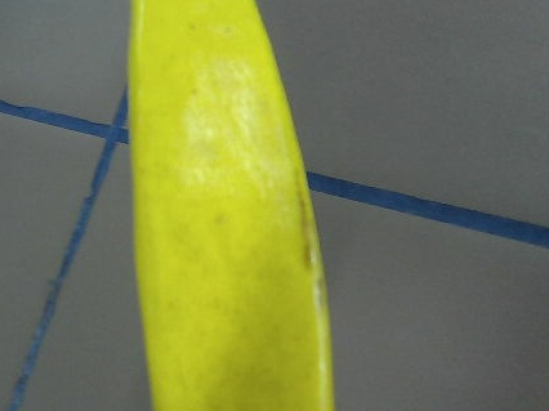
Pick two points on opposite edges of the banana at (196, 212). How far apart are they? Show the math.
Actual size ~ 3.9 cm
Edges: (134, 220), (309, 199)
Size in pixels = sqrt((309 - 134)**2 + (220 - 199)**2) = 176 px
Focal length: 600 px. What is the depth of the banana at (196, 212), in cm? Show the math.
Depth = focal length * actual size / size in pixels = 600 * 3.9 / 176 = 13.3 cm
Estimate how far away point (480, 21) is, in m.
0.335
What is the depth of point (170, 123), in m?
0.131
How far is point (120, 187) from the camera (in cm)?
40.1
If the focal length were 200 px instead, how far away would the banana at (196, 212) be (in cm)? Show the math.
Depth = focal length * actual size / size in pixels = 200 * 3.9 / 176 = 4.4 cm
